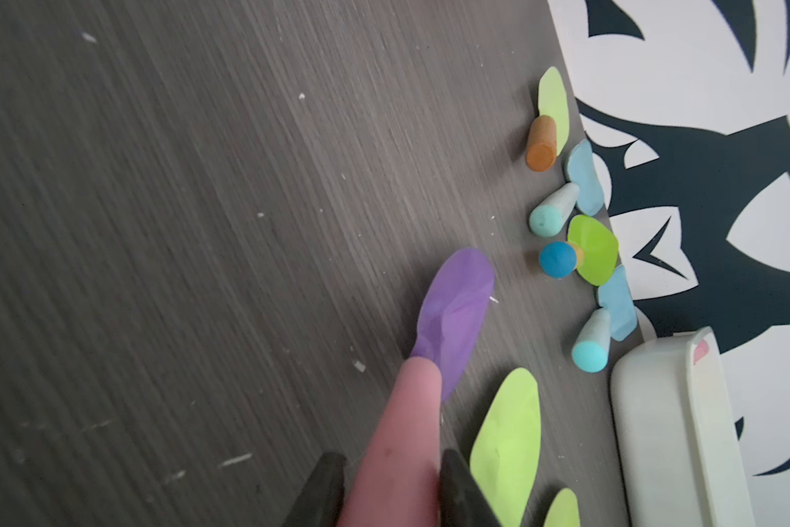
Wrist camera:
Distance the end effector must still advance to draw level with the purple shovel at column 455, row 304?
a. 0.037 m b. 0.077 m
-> b. 0.077 m
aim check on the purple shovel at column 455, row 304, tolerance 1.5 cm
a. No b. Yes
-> a. No
